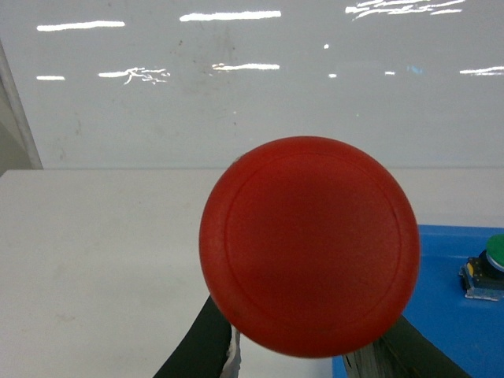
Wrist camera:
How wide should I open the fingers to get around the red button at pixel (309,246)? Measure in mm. 44 mm
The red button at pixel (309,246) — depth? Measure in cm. 6 cm
